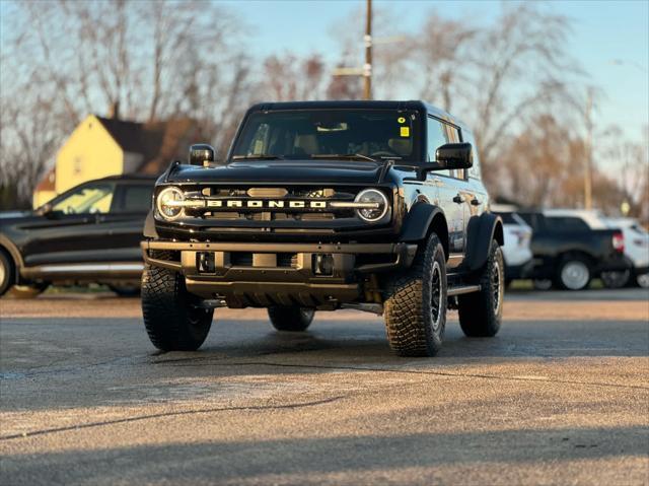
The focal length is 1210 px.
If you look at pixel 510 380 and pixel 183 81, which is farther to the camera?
pixel 183 81

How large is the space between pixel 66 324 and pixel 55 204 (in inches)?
210

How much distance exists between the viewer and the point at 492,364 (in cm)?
894

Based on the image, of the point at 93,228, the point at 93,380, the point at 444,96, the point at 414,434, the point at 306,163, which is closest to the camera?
the point at 414,434

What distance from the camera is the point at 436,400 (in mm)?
6984

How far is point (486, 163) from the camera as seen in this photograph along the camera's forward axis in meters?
65.9

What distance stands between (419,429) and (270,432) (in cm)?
74

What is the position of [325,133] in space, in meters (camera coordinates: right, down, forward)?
(0.00, -0.94, 10.42)

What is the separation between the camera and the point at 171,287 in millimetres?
9289

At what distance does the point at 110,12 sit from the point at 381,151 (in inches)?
2125

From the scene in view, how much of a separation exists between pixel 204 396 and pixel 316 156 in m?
3.39

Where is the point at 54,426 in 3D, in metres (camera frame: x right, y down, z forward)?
(-1.36, 0.92, 6.09)

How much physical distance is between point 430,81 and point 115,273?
43.3m

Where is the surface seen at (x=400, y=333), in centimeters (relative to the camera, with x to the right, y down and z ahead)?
(56, 67, 900)

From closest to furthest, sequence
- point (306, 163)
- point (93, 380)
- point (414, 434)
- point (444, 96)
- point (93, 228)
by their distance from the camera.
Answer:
point (414, 434) → point (93, 380) → point (306, 163) → point (93, 228) → point (444, 96)

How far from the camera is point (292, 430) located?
5988mm

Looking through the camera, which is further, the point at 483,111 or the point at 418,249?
the point at 483,111

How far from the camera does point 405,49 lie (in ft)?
190

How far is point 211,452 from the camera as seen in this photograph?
5445 millimetres

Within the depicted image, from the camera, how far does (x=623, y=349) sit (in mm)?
10320

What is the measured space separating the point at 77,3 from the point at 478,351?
55.1 metres

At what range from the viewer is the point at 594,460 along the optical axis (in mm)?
5328

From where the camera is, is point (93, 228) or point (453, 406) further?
point (93, 228)
